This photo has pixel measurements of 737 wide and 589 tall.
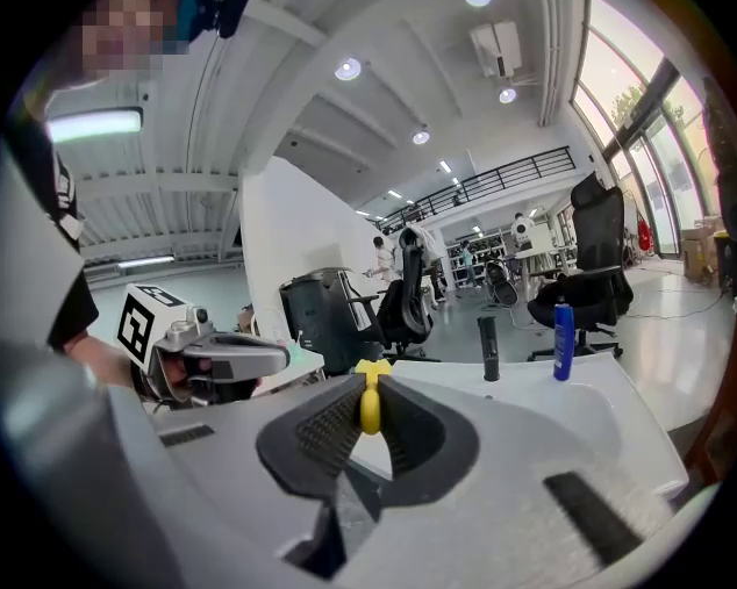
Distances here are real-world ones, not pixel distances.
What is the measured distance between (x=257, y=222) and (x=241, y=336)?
1844 millimetres

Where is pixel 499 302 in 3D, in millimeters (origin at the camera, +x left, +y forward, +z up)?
(-2342, 2678, -165)

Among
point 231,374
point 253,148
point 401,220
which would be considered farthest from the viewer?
point 401,220

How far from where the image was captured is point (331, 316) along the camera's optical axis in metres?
1.517

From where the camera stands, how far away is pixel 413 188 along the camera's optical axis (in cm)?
565.3

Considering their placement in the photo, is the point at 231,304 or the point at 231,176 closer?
the point at 231,176

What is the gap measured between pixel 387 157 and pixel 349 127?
173.2cm

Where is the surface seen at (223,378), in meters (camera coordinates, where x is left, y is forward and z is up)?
(0.130, 0.123, -0.076)

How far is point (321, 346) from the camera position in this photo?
1.500 m

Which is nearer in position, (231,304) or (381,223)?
(231,304)

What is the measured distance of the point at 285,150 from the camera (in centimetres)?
382.8

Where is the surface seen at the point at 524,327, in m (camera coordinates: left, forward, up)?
(-1.723, 1.518, -0.378)

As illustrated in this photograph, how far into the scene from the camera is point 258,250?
1530 mm

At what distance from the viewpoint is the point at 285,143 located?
3601 mm

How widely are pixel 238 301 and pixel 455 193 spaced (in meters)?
7.049

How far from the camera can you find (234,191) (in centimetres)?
166.6

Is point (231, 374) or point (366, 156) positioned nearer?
point (231, 374)

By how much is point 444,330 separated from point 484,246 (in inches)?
172.19

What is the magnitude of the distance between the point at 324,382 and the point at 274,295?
1770 millimetres

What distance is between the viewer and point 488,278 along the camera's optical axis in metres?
2.772

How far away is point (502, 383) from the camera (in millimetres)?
366

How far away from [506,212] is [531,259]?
444.3 centimetres

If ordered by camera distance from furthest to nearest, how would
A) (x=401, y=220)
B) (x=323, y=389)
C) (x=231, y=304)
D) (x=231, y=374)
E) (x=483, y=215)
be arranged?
(x=401, y=220) > (x=483, y=215) > (x=231, y=304) > (x=231, y=374) > (x=323, y=389)
